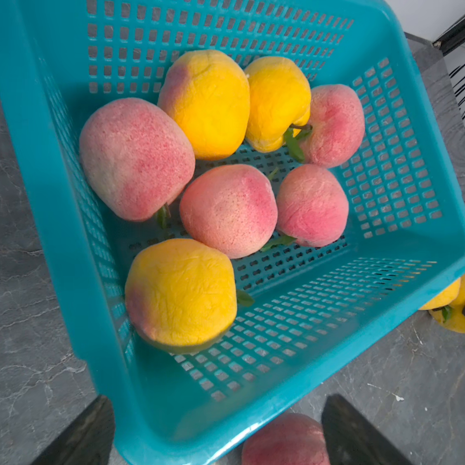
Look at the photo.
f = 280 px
Which way should the end effector shift to line up with the pink peach at column 135, row 148, left or right?
left
How far should you strafe to line up with the teal basket at column 75, row 55? I need it in meters. Number only. Count right as positive.
-0.096
How far is the teal basket at column 75, row 55 in front of your fingers, counting only the gripper's forward direction? I need it in meters. Number only.
0.160
The pink peach at column 135, row 148: still ahead of the fingertips after they advance 0.21 m in the direction they face? Write 1 for yes and 0 for no.
0
